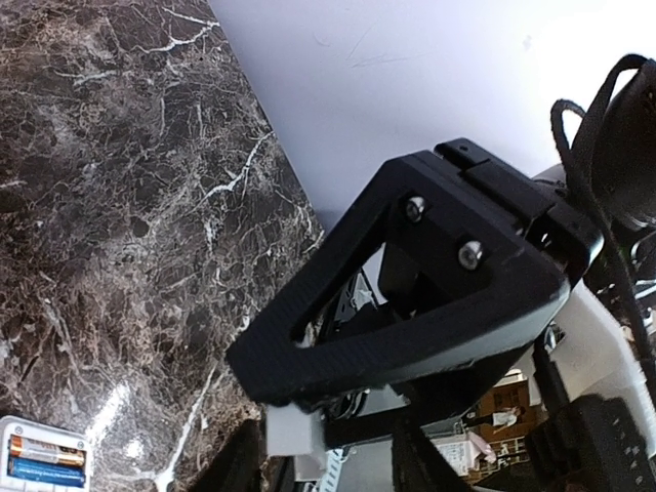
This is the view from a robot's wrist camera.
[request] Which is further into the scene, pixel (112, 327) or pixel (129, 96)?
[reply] pixel (129, 96)
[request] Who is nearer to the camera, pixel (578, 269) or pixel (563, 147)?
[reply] pixel (578, 269)
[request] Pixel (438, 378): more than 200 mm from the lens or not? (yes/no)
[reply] no
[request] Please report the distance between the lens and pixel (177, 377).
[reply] 227 mm
